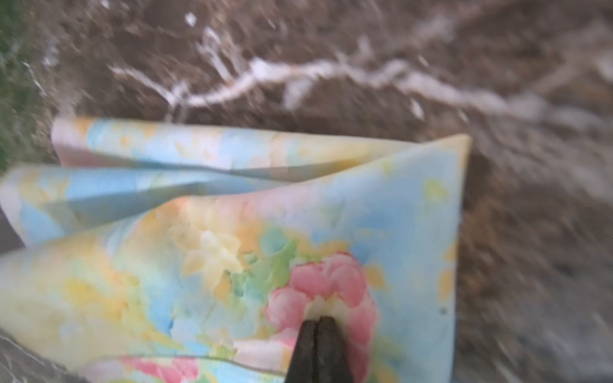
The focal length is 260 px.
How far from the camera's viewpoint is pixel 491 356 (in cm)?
7.9

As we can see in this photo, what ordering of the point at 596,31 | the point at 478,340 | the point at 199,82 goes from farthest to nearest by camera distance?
the point at 199,82
the point at 478,340
the point at 596,31

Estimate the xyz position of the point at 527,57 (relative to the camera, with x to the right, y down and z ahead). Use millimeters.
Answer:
(57, -32, 63)

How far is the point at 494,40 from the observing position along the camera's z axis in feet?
0.21

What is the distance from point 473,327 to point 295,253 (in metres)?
0.06

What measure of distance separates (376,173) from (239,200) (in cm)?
4.9

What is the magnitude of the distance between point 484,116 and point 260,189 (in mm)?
74

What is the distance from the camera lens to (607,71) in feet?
0.19

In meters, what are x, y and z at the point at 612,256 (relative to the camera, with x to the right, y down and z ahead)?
(0.078, 0.016, 0.063)

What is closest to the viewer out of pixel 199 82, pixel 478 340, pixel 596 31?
pixel 596 31

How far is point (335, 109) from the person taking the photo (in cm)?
8.7

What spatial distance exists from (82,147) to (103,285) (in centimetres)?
6.9

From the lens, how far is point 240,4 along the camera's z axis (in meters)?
0.10

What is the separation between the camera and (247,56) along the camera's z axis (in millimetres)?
98

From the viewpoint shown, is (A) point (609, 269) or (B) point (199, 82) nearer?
(A) point (609, 269)

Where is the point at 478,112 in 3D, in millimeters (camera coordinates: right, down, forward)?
(48, -21, 70)

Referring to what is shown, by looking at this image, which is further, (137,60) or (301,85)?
(137,60)

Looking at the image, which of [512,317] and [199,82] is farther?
[199,82]

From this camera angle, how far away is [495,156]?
70 mm

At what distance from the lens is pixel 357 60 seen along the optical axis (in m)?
0.08

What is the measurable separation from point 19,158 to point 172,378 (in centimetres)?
17.5

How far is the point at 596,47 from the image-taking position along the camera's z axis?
5.7 centimetres

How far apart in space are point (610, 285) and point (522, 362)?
3.1 cm
